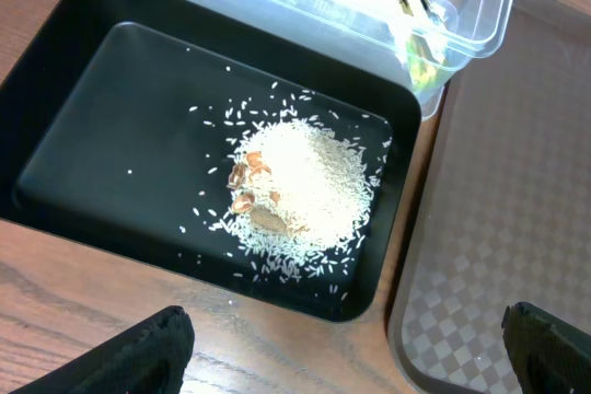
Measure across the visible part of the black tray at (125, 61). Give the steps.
Actual size ≈ 27.4 cm
Edges: (4, 81), (397, 205)
Apparent size = √((397 − 4)² + (205 − 81)²) = 412 px
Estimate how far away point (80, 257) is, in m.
0.246
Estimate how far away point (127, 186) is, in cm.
26.0
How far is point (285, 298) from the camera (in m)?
0.258
